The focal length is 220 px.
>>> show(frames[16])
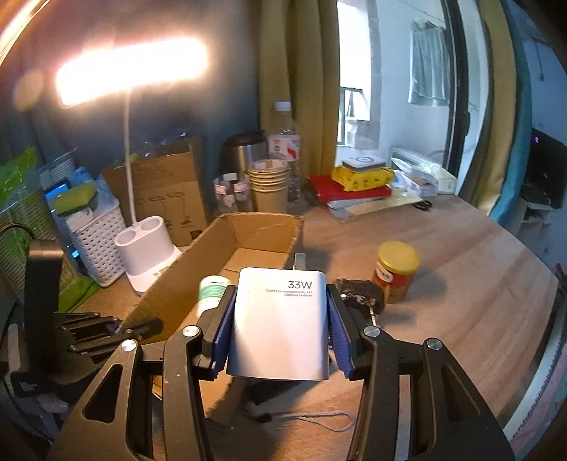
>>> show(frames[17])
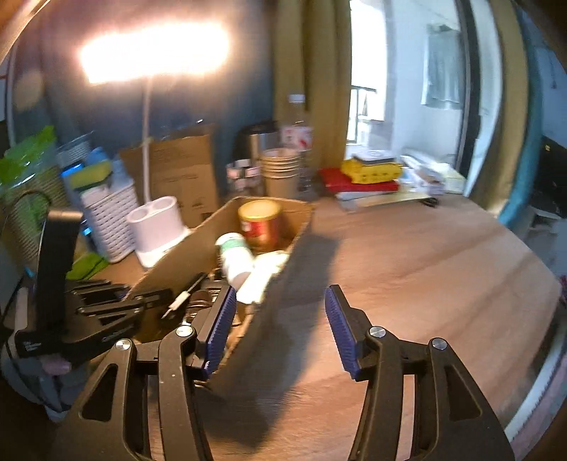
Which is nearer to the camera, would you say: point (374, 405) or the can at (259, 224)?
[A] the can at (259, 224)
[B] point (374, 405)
[B]
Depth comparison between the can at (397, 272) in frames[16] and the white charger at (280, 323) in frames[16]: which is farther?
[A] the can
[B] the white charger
[A]
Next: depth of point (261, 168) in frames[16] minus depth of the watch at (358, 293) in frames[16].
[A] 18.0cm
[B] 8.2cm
[A]
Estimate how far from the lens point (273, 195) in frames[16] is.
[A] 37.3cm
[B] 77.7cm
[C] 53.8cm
[A]
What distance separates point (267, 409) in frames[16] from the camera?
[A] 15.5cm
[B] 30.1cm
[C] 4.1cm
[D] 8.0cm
[A]
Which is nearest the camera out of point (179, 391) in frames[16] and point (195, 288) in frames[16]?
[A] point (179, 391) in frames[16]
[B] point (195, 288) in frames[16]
[A]
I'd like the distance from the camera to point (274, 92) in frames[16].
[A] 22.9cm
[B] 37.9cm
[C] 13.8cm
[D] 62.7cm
[B]
